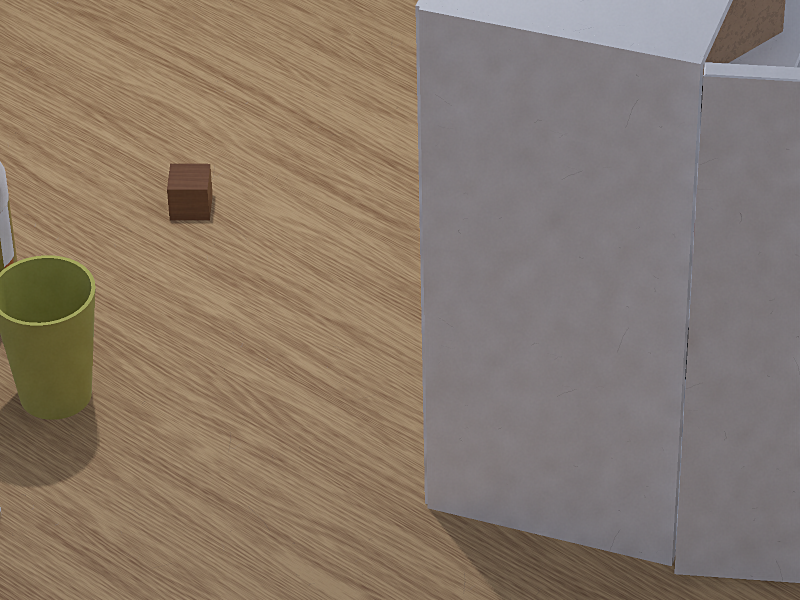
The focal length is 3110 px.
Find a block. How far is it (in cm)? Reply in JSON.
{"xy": [189, 192], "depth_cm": 251.6}
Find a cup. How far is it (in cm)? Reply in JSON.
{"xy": [49, 333], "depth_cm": 229.1}
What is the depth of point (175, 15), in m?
2.75
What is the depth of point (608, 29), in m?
1.97
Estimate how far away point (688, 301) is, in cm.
207.3
